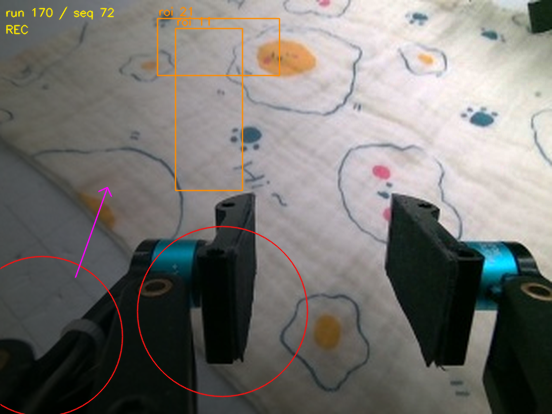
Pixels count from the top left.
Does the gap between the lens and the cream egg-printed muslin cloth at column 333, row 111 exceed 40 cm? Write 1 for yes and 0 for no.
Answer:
0
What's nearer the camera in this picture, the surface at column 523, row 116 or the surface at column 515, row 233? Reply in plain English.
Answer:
Between the surface at column 523, row 116 and the surface at column 515, row 233, the one closer to the camera is the surface at column 515, row 233.
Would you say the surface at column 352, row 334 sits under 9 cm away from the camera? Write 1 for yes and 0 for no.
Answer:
0
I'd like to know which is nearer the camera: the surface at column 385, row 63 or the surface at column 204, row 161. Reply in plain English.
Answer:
Looking at the surface at column 385, row 63 and the surface at column 204, row 161, what sits nearer the lens is the surface at column 204, row 161.
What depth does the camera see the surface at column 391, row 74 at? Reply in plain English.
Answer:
The z-distance from the camera to the surface at column 391, row 74 is 20.8 cm.
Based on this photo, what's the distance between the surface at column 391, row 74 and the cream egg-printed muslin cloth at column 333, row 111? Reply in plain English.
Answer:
Measured in 3D, the distance from the surface at column 391, row 74 to the cream egg-printed muslin cloth at column 333, row 111 is 4.8 cm.
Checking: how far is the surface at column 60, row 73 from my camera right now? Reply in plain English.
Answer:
Judging by eye, the surface at column 60, row 73 is 20.7 cm from the camera.
